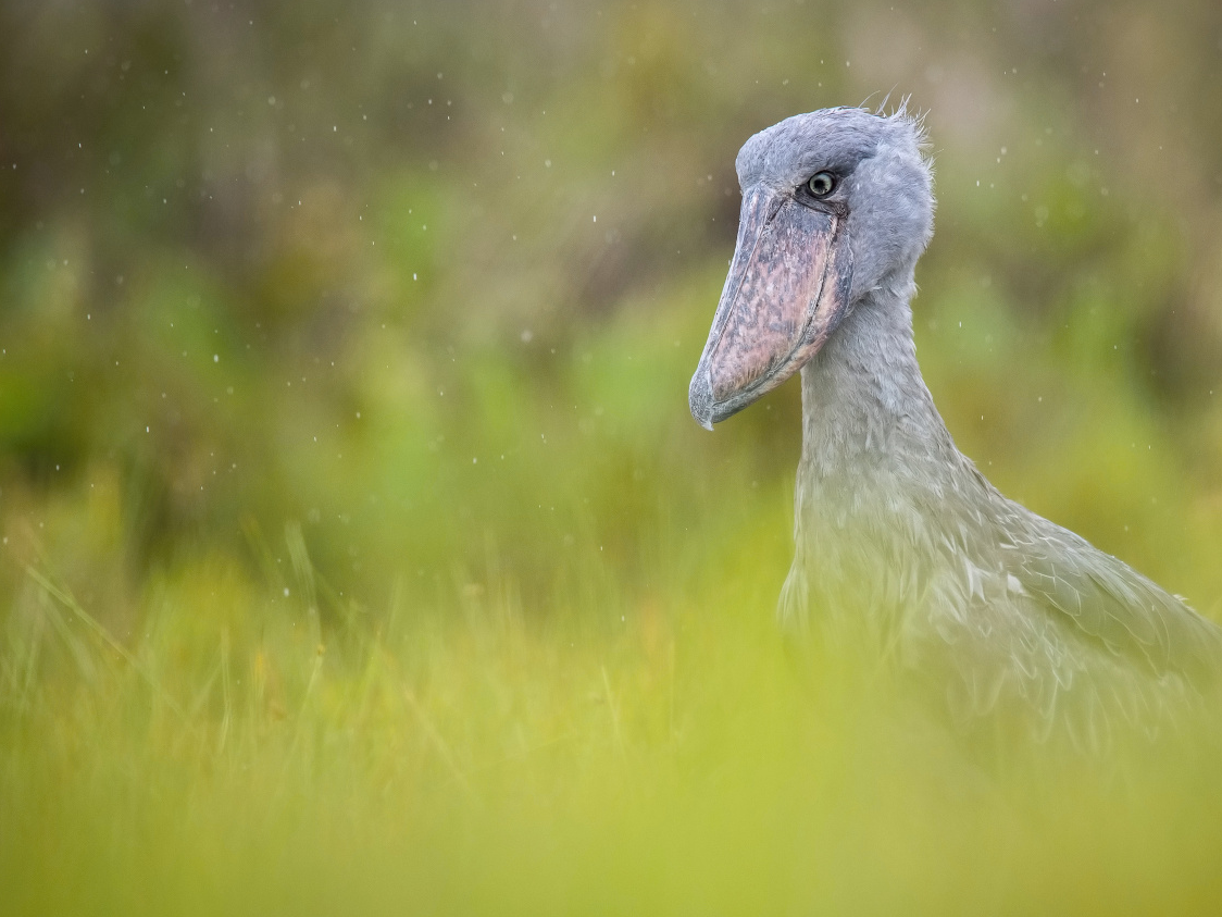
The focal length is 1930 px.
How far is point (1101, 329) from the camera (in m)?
2.343
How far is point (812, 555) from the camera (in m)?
1.764
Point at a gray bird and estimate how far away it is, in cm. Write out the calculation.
Pixel: (903, 456)
Edges: (742, 152), (1084, 739)
Apparent size = √((1084 - 742)² + (739 - 152)²) = 679 px
Actual size ≈ 62.0 cm
Depth = focal length × actual size / apparent size = 1930 × 62.0 / 679 = 176.2 cm
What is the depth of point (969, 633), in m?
1.735
